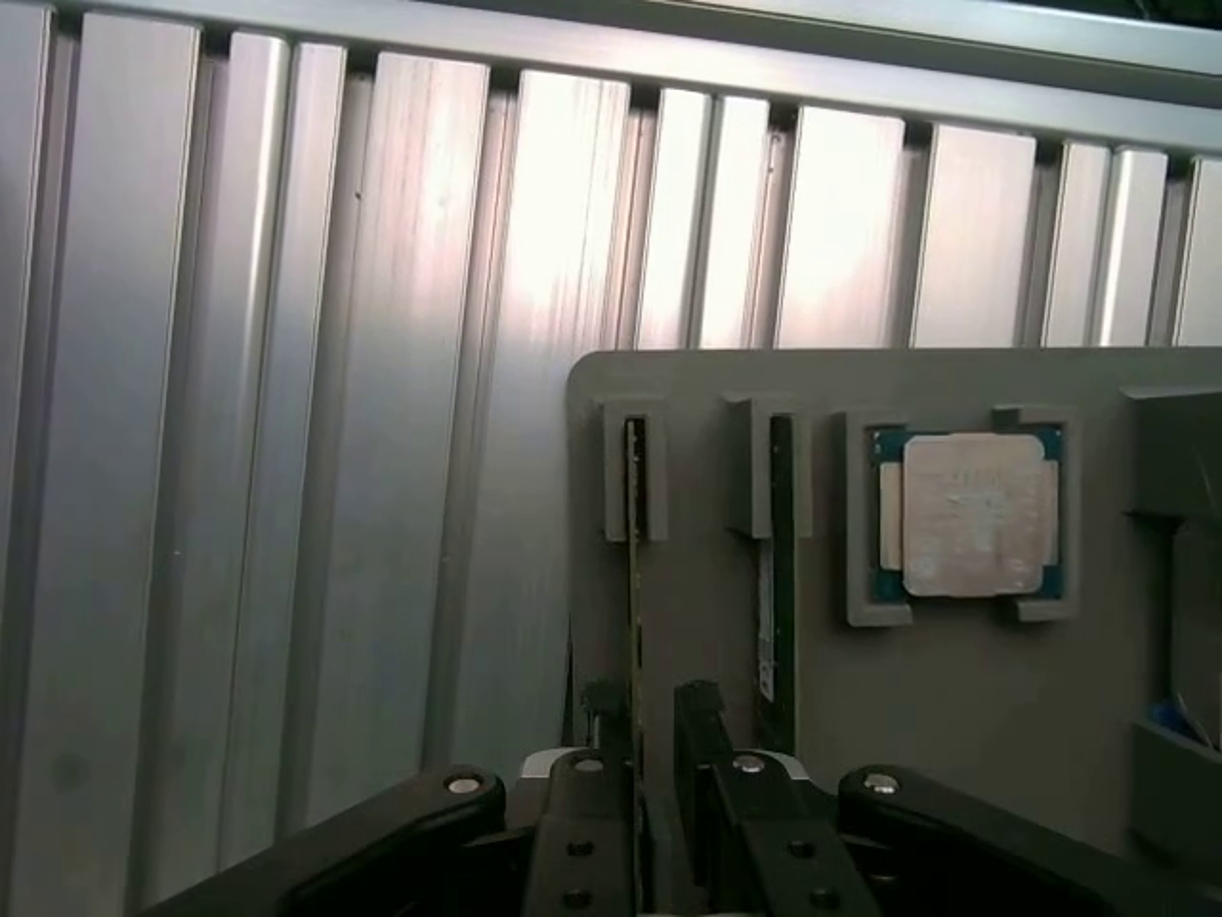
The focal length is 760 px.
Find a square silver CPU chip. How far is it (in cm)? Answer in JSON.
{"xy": [974, 514], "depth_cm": 19.8}
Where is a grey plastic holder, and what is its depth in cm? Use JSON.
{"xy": [955, 734], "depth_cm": 21.3}
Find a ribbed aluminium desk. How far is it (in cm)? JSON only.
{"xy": [287, 478], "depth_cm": 21.0}
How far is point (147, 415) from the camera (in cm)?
20.8
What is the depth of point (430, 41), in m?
0.209
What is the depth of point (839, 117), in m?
0.215
